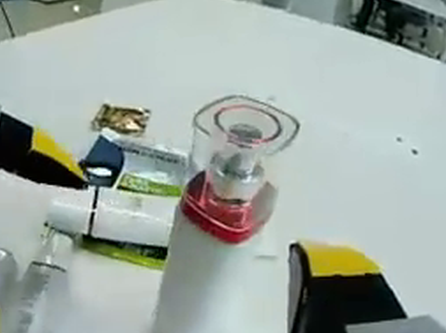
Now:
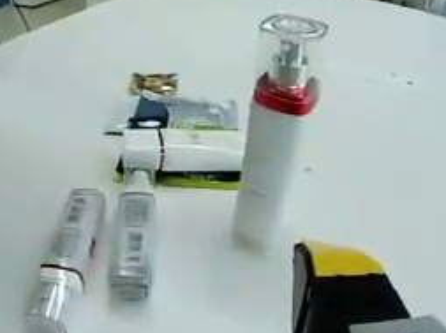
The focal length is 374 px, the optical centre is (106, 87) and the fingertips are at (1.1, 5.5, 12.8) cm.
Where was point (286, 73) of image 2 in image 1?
[227, 182]
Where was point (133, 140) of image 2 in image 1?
[63, 197]
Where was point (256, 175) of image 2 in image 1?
[175, 285]
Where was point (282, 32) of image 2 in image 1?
[232, 135]
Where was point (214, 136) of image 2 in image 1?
[159, 204]
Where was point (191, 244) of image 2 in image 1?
[100, 330]
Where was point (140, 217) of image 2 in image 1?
[37, 295]
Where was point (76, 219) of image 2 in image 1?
out of view
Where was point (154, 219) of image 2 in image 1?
[60, 296]
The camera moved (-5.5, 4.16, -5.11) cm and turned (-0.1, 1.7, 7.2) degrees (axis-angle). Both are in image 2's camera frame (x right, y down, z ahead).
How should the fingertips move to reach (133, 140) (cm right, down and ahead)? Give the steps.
In image 1: (63, 197)
Lens distortion: small
With the camera's turn undone = (63, 197) rotated by (0.1, -1.7, -7.2) degrees = (66, 202)
Parallax in x = 66 - 133 = -67 px
Pixels from centre = 66 - 106 = -40 px
Depth = (focal length · move right - pixels from centre · move ahead) / parallax = (374 · (-5.5) - (-40) · (-5.11)) / (-67) = (-2057 - 204.4) / (-67) = -2261.4 / (-67) = 33.8 cm
Right of the camera = (x - centre x) · depth / focal length = (133 - 106) · 33.8 / 374 = 2.4 cm
Down from the camera = (y - centre y) · depth / focal length = (140 - 87) · 33.8 / 374 = 4.8 cm
From the fingertips = (right, down, depth) - fingertips = (2.4, 4.8, 33.8) - (1.1, 5.5, 12.8) = (1.3, -0.7, 21.0) cm
Between the fingers? no
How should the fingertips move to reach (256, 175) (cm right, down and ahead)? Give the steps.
In image 1: (175, 285)
Lens distortion: too large to triangulate
Depth ≈ 22.9 cm
Right of the camera ≈ 9.9 cm
Down from the camera ≈ 5.8 cm
From the fingertips = (right, down, depth) - fingertips = (9.9, 5.8, 22.9) - (1.1, 5.5, 12.8) = (8.8, 0.3, 10.1) cm
Between the fingers? no
